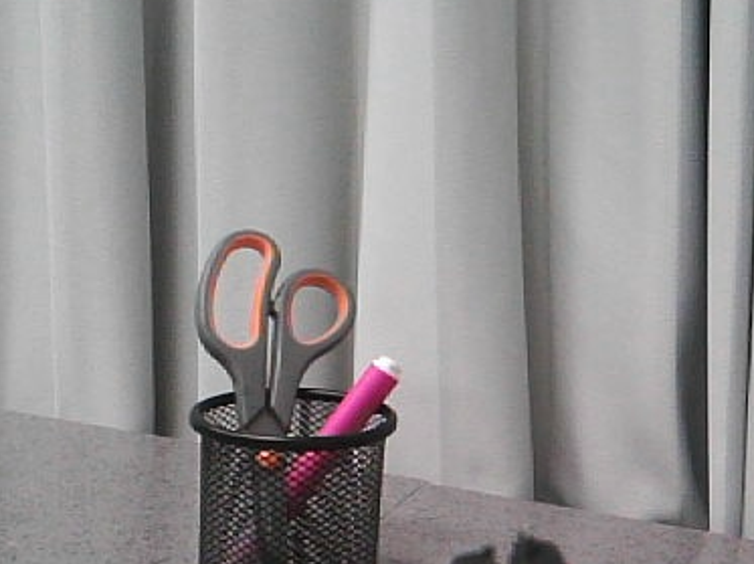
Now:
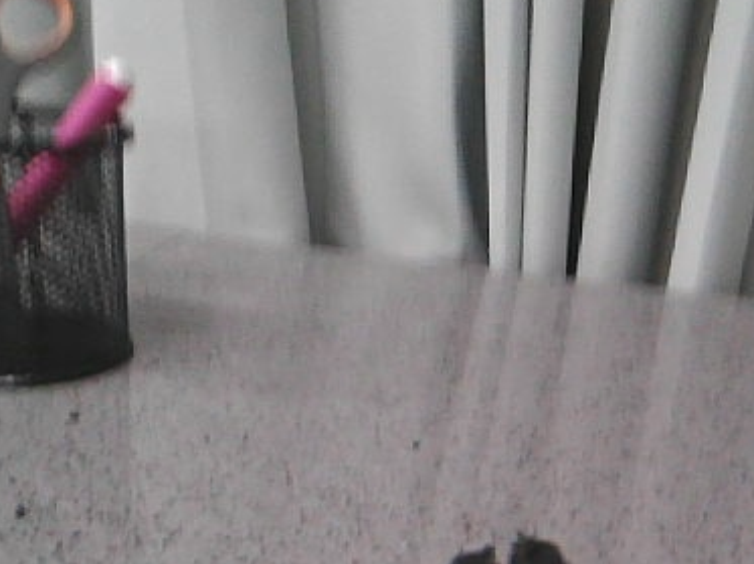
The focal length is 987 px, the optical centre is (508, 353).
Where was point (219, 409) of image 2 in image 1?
out of view
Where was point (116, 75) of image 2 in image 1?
[386, 370]
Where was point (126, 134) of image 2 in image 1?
[391, 423]
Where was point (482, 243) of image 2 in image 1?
[701, 506]
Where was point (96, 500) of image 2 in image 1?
out of view
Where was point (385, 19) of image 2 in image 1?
[613, 292]
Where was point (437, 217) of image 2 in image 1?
[656, 475]
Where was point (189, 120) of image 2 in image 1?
[431, 382]
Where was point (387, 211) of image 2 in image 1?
[606, 467]
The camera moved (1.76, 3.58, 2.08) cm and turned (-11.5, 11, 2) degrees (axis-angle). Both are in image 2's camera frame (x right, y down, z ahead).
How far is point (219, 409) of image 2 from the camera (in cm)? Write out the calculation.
Same point in image 1: out of view, so can't triangulate
Depth by eye ~ 38.7 cm
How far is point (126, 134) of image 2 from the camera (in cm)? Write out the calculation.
Same point in image 1: (391, 423)
Lens distortion: small
With the camera's turn undone = (391, 423) rotated by (11.5, -11, -2) degrees = (189, 230)
Shift in y = 230 - 134 = 96 px
Pixels from centre = 230 - 353 = -123 px
Depth = (focal length * move down - pixels from centre * move ahead) / shift = (987 * 3.58 - (-123) * 2.08) / 96 = (3533.46 - (-255.84)) / 96 = 3789.3 / 96 = 39.5 cm
